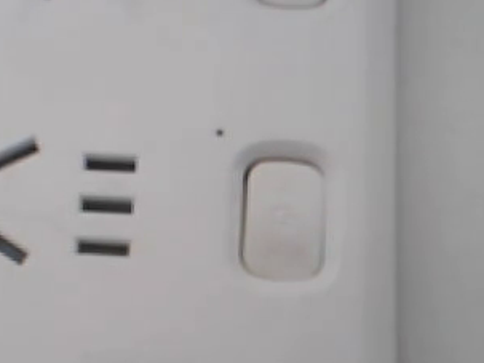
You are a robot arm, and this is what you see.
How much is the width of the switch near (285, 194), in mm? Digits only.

11

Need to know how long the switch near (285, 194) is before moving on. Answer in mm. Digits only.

17

